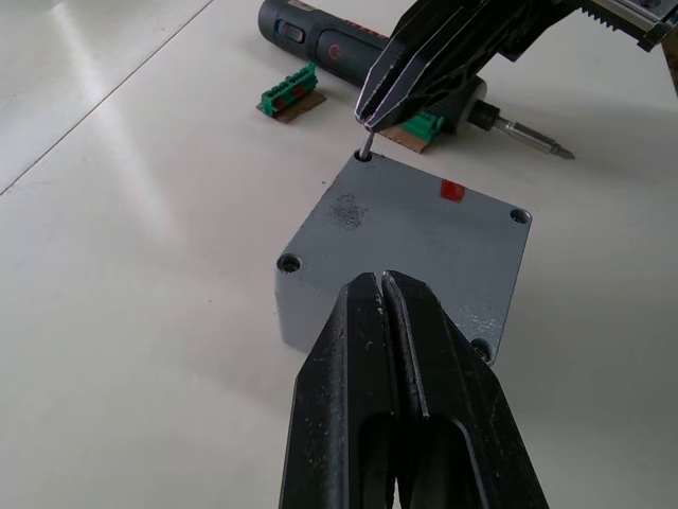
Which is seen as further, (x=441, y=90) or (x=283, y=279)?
(x=441, y=90)

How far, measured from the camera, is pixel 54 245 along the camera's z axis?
207mm

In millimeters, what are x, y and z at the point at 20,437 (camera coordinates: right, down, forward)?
(-121, 70, 156)

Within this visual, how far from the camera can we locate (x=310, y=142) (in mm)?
264

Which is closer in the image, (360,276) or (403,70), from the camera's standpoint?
(360,276)

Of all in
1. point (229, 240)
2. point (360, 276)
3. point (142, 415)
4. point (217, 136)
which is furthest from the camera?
point (217, 136)

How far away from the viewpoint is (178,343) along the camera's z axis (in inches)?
7.15

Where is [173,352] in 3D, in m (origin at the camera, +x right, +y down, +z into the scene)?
(-0.072, 0.043, 0.179)

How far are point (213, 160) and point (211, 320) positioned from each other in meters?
0.105

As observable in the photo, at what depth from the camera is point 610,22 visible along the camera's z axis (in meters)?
0.144

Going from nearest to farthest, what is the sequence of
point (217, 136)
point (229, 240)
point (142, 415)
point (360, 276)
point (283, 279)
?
point (360, 276) → point (283, 279) → point (142, 415) → point (229, 240) → point (217, 136)

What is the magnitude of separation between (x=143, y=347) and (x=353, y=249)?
0.103 metres

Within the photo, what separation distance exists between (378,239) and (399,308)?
0.265 feet

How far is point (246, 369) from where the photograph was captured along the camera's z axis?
0.177m

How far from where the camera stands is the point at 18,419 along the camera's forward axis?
0.159 meters

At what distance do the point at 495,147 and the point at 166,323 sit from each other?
0.226 m

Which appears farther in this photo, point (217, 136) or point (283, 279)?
point (217, 136)

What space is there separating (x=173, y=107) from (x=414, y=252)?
0.677 feet

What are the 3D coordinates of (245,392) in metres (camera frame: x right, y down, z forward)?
(-0.039, 0.057, 0.172)

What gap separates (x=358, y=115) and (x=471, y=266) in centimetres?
7.4

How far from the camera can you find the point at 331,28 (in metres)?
0.281

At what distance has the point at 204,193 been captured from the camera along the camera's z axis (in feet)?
0.762

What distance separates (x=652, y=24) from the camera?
0.139m
